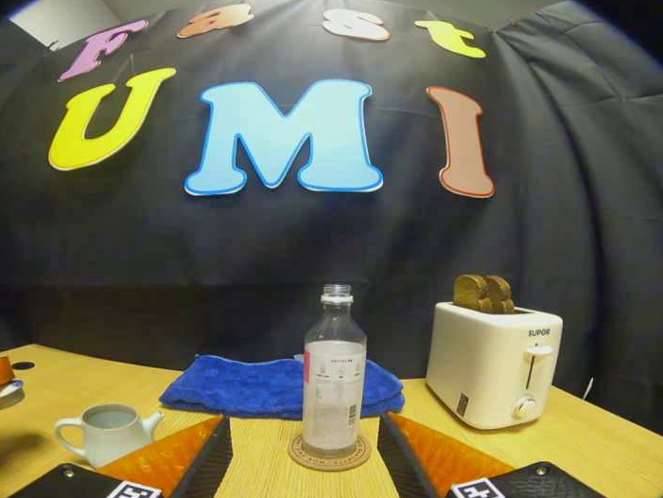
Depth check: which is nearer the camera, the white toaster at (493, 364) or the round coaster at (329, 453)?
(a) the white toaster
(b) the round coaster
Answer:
b
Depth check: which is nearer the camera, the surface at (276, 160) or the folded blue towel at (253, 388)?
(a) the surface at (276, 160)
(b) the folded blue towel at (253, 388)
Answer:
b
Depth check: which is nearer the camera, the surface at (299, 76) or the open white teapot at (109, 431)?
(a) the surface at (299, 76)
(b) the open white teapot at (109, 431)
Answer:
b
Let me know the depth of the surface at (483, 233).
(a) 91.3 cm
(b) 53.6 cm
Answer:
b
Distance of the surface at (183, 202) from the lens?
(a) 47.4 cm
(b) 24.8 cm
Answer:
a
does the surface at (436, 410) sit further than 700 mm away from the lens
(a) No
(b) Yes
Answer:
a
